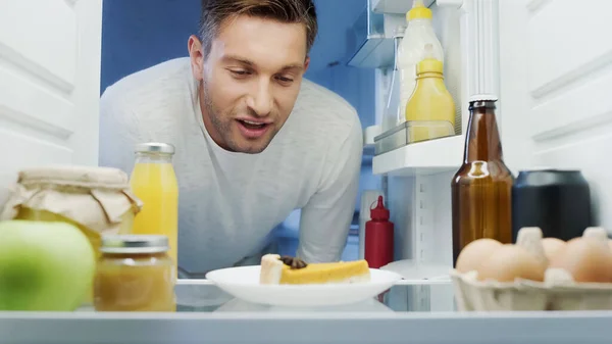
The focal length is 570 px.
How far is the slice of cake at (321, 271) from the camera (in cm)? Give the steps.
Edge pixels: (260, 269), (369, 268)
Physical size ≈ 12.5 cm
Apparent size = √((369 - 260)² + (269 - 268)²) = 109 px
Distance from the camera = focal length · physical size / apparent size = 570 · 12.5 / 109 = 65.4 cm
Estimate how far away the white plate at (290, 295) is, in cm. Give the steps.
Edge pixels: (205, 275), (398, 281)
Physical size ≈ 19.9 cm
Apparent size = √((398 - 205)² + (281 - 275)²) = 193 px
Distance from the camera = focal length · physical size / apparent size = 570 · 19.9 / 193 = 58.8 cm
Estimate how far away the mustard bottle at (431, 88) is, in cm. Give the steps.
Edge pixels: (425, 44), (436, 138)
Physical size ≈ 18.1 cm
Apparent size = √((436 - 425)² + (138 - 44)²) = 95 px
Distance from the camera = focal length · physical size / apparent size = 570 · 18.1 / 95 = 108.6 cm
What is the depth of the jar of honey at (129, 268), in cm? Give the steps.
Edge pixels: (95, 274), (175, 274)
Physical size ≈ 7.5 cm
Apparent size = 175 - 95 = 80 px
Distance from the camera = focal length · physical size / apparent size = 570 · 7.5 / 80 = 53.4 cm
